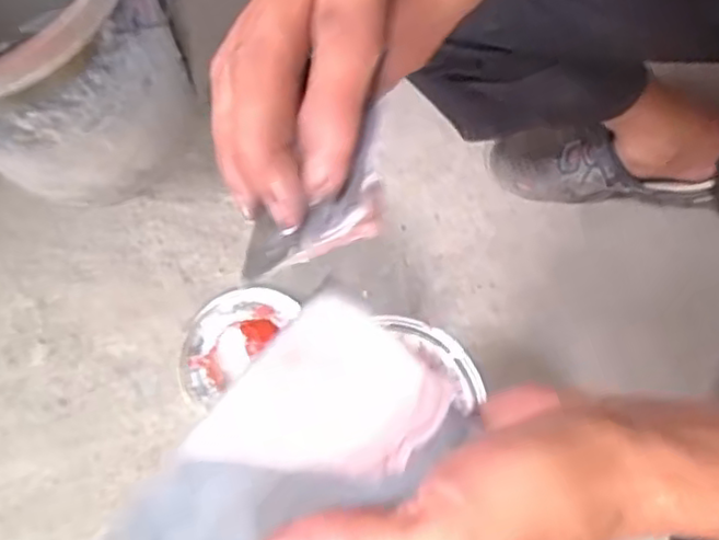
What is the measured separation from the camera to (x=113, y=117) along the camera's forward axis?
2.395 ft

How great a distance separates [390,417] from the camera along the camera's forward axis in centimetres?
27.0

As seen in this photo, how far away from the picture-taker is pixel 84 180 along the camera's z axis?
0.81 meters

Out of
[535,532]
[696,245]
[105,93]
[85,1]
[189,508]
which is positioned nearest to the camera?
[535,532]

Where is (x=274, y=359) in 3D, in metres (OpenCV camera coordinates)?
(-0.032, 0.034, 0.277)

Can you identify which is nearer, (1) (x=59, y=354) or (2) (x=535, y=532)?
(2) (x=535, y=532)

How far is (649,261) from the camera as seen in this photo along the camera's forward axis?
79.3 cm

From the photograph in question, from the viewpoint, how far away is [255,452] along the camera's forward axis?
265 millimetres

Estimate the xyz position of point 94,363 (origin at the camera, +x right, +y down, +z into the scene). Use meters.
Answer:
(-0.296, 0.103, 0.821)

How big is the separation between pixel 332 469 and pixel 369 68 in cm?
14.2

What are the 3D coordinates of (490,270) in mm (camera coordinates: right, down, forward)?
(150, 0, 826)

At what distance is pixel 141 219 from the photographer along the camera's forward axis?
2.848ft

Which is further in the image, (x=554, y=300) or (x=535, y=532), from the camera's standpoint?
(x=554, y=300)

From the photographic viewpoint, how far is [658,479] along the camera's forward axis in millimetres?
235

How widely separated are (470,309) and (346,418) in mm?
559

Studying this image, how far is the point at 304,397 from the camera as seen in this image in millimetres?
273

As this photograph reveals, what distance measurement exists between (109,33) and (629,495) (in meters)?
0.57

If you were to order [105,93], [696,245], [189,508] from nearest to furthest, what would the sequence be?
[189,508] < [105,93] < [696,245]

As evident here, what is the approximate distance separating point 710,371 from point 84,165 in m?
0.68

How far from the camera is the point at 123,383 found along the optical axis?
81.2cm

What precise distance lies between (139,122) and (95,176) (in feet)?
0.28

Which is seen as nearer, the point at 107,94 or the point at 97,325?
the point at 107,94

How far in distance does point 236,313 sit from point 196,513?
57.5 cm
